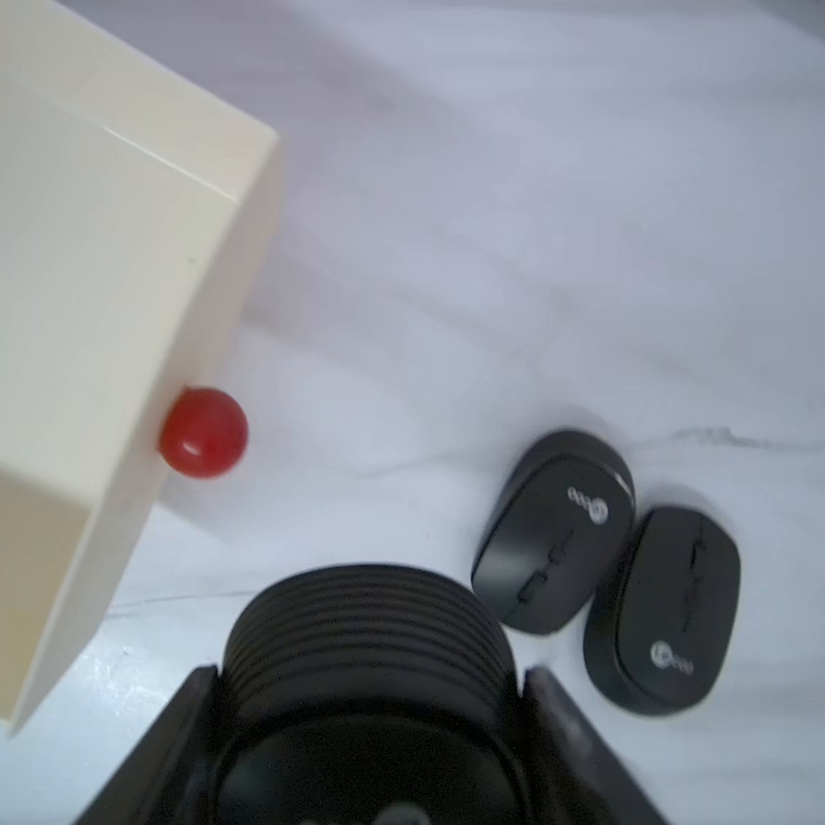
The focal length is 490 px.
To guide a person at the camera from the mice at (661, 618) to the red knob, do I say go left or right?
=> left
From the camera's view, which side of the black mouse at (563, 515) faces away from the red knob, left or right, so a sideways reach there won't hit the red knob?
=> right
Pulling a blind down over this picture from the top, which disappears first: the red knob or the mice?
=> the red knob
